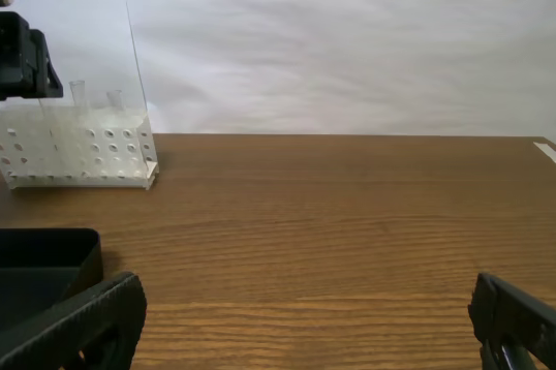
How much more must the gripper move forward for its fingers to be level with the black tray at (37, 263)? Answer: The approach depth from the fingertips to the black tray is about 14.3 cm.
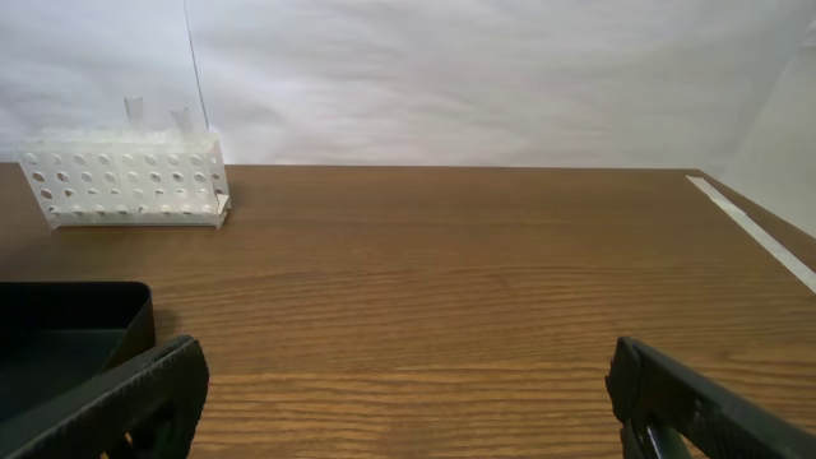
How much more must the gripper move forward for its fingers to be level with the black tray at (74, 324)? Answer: The approach depth from the fingertips to the black tray is about 14.3 cm.
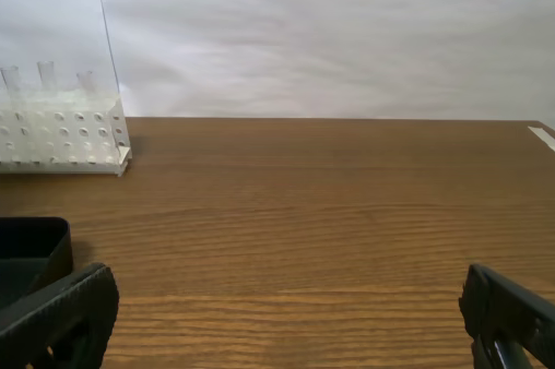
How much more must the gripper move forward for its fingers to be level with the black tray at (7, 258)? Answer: The approach depth from the fingertips to the black tray is about 14.2 cm.
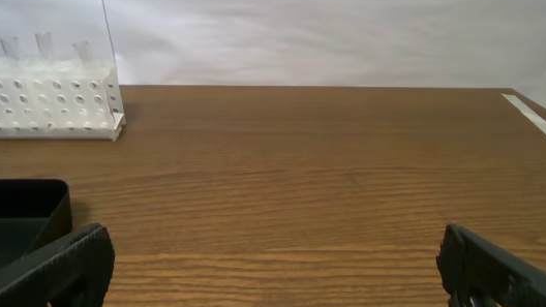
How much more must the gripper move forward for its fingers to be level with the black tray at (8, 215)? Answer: The approach depth from the fingertips to the black tray is about 14.3 cm.
